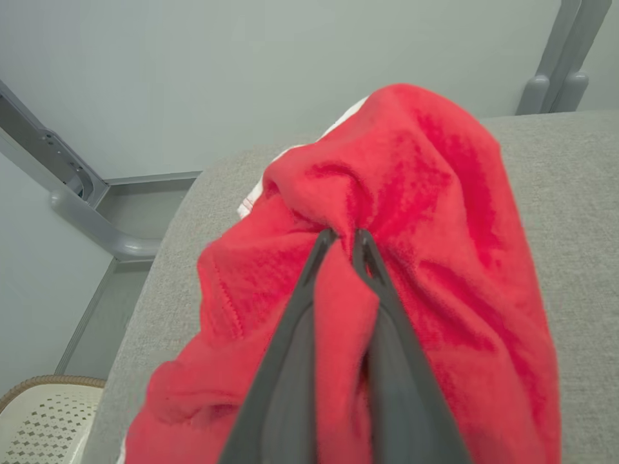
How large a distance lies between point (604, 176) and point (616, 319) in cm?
12.3

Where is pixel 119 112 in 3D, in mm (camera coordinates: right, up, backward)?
(-399, 253, -674)

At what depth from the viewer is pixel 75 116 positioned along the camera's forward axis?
2.284ft

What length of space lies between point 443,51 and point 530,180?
1.172 feet

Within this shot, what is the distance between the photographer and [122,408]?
21.9 centimetres

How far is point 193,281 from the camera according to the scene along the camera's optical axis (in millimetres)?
264

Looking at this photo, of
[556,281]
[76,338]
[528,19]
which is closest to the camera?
[556,281]

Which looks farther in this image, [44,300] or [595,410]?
[44,300]

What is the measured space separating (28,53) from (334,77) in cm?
56.5

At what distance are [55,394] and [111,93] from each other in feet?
1.80

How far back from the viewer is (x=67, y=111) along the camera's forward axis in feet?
2.25

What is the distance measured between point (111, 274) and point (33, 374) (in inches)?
8.33

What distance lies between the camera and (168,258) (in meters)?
0.30

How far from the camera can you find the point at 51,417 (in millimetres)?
526

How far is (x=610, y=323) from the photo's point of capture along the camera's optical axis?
164mm

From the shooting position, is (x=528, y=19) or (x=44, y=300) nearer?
(x=528, y=19)

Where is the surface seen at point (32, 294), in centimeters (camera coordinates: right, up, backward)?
(-43.9, -9.9, -51.8)

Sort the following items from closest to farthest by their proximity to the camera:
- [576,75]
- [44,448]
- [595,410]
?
[595,410]
[576,75]
[44,448]

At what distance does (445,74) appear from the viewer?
512 millimetres

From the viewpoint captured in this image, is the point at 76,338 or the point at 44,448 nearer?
the point at 44,448

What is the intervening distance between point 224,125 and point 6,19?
0.40m

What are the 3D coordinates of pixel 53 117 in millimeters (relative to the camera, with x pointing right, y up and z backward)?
(-563, 252, -705)

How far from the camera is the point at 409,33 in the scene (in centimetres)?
46.8
